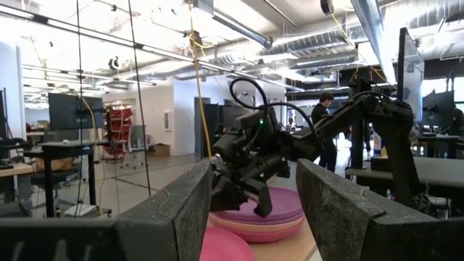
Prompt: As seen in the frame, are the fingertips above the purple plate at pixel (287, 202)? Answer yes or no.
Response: Yes.

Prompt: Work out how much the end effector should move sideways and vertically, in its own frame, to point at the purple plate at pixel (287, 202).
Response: Right: 10.0 centimetres, down: 24.7 centimetres.

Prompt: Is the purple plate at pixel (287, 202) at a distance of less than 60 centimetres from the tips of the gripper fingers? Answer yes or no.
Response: Yes.

